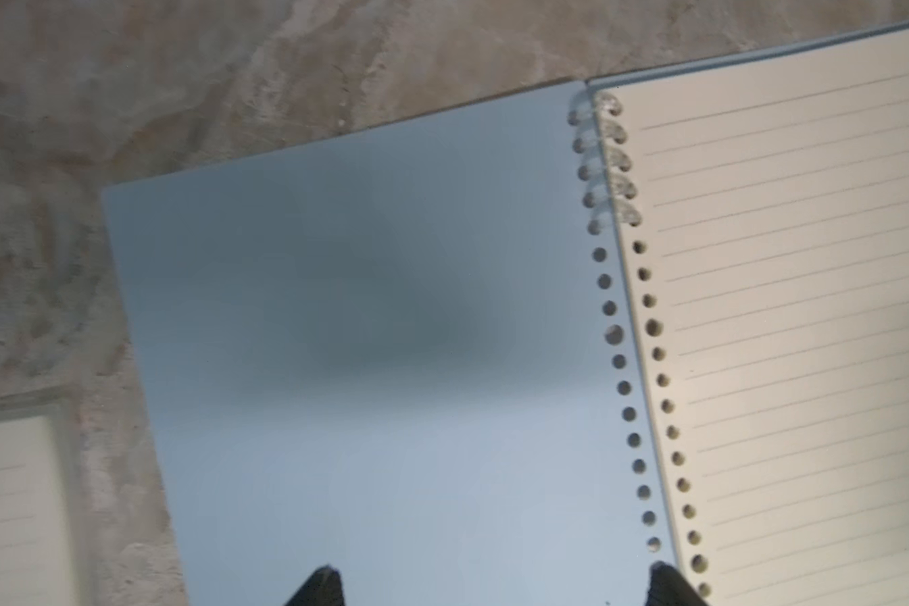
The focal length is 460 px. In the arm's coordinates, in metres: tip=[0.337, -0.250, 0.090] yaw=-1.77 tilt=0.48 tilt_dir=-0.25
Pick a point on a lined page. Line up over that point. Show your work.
Lined page: pixel (868, 328)
Spot straight below the gripper: (489, 465)
Offset right in the picture ≈ 0.146 m
Offset up in the picture ≈ 0.048 m
Picture right, in the arm's axes = (cos(yaw), sin(yaw)) = (cos(-1.77), sin(-1.77)) = (-0.198, -0.980)
Picture up, in the arm's axes = (-sin(yaw), cos(yaw)) = (0.980, -0.198)
Move = offset right × picture right + offset up × picture up = 0.146 × (-0.198, -0.980) + 0.048 × (0.980, -0.198) = (0.018, -0.153) m
New position = tip + move = (0.337, -0.250) + (0.018, -0.153) = (0.355, -0.403) m
Distance to move = √(0.018² + (-0.153)²) = 0.154 m
Lined up already (within 0.02 m)? 0.154 ≥ 0.02, so no
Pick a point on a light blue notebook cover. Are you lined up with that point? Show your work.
Light blue notebook cover: pixel (368, 320)
Spot straight below the gripper: (489, 465)
Offset right in the picture ≈ -0.045 m
Offset up in the picture ≈ 0.052 m
Picture right, in the arm's axes = (cos(yaw), sin(yaw)) = (cos(-1.77), sin(-1.77)) = (-0.198, -0.980)
Picture up, in the arm's axes = (-sin(yaw), cos(yaw)) = (0.980, -0.198)
Move = offset right × picture right + offset up × picture up = -0.045 × (-0.198, -0.980) + 0.052 × (0.980, -0.198) = (0.060, 0.034) m
New position = tip + move = (0.337, -0.250) + (0.060, 0.034) = (0.397, -0.216) m
Distance to move = √(0.060² + 0.034²) = 0.069 m
Lined up (within 0.02 m)? 0.069 ≥ 0.02, so no
